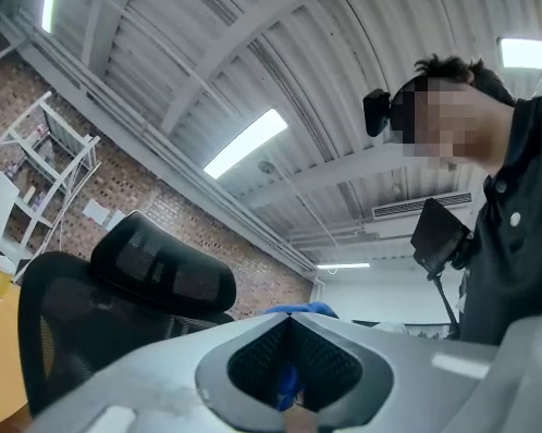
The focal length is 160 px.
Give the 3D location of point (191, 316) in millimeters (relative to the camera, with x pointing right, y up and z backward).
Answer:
(-192, -231, -330)

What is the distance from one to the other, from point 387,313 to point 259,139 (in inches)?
166.84

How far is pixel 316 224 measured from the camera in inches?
121.78

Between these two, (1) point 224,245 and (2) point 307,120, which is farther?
(1) point 224,245

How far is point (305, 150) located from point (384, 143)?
3.099 ft

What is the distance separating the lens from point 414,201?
179.4 cm

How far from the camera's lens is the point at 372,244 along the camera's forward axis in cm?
283.6

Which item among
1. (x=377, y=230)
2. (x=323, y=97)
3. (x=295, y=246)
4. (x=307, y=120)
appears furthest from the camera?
(x=295, y=246)

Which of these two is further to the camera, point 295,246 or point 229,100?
point 295,246

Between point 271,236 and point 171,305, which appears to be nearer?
point 171,305

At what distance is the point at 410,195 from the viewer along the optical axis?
190.0 centimetres

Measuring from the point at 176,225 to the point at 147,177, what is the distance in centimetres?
81.2

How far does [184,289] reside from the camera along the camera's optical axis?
328mm

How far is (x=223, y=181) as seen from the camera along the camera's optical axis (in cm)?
287.0

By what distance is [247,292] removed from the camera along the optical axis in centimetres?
293.6

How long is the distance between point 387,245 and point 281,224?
2315 millimetres

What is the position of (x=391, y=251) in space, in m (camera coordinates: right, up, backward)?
(2.688, -0.767, -3.095)

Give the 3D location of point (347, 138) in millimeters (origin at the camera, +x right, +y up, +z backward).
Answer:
(851, 895, -1665)

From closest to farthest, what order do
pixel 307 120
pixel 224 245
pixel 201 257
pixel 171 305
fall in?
pixel 171 305 < pixel 201 257 < pixel 307 120 < pixel 224 245

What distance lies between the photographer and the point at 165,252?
12.37 inches

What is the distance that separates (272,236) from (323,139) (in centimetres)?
203.4

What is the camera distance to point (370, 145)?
5.326 feet

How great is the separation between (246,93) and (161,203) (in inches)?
71.57
